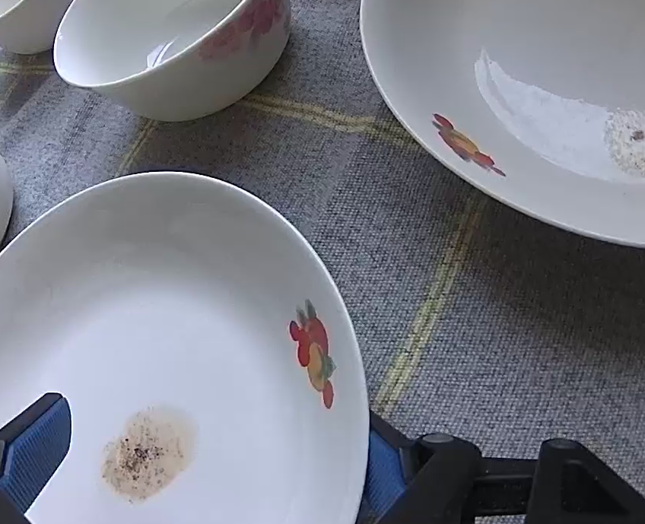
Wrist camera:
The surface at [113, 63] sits 23.6 cm from the camera.
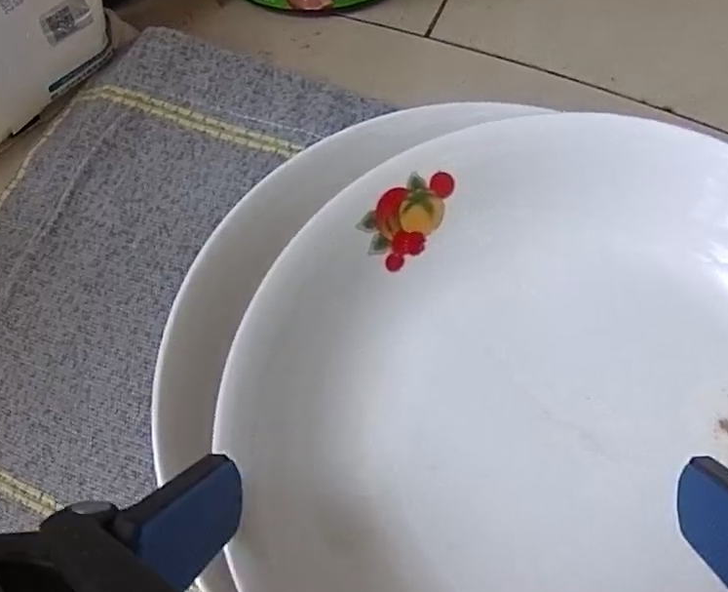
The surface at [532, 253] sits 19.3 cm from the camera.
